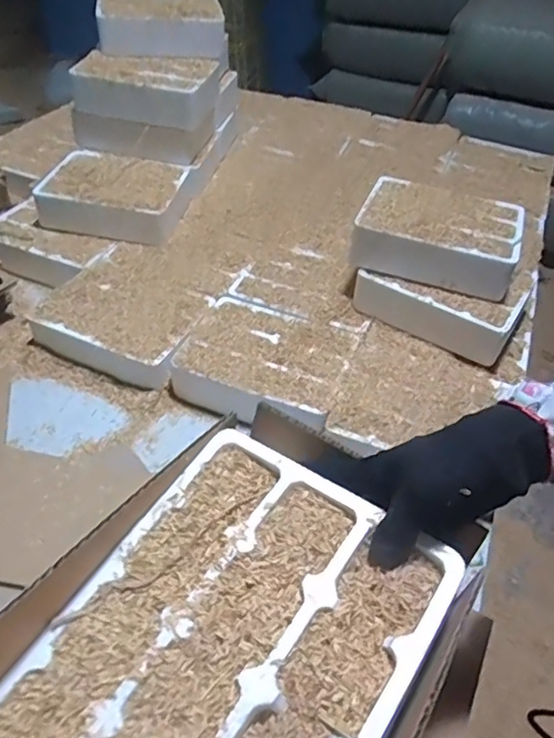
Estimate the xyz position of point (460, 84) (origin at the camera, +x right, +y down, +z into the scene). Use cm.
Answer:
(69.8, -108.1, 216.2)

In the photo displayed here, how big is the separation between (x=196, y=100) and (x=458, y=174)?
61.5cm

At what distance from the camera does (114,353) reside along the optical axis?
0.83 metres

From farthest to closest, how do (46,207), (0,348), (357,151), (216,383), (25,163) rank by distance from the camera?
(357,151), (25,163), (46,207), (0,348), (216,383)

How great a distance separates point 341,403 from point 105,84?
72.3 centimetres

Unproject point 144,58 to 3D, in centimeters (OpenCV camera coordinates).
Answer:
(-25.2, -59.1, 108.4)

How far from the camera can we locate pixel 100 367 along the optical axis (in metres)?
0.86

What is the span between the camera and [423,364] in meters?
0.85

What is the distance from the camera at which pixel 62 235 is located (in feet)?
3.37

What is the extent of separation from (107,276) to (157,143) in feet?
1.05

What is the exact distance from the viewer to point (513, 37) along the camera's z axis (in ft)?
5.61

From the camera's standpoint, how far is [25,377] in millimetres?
867

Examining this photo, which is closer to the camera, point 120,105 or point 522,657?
point 120,105

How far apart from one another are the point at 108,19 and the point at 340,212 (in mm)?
552

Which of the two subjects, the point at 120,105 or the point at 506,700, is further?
the point at 506,700

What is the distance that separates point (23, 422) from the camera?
2.646 feet

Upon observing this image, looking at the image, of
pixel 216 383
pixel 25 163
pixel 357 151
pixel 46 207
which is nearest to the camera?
pixel 216 383

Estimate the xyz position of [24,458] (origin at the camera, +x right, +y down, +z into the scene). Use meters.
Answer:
(-0.326, 0.115, 0.735)

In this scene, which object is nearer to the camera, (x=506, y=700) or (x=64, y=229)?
(x=64, y=229)

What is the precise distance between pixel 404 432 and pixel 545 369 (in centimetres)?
147.6

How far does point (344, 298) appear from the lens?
932 mm

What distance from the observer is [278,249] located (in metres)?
1.04

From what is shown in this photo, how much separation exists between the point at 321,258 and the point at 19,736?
2.844ft
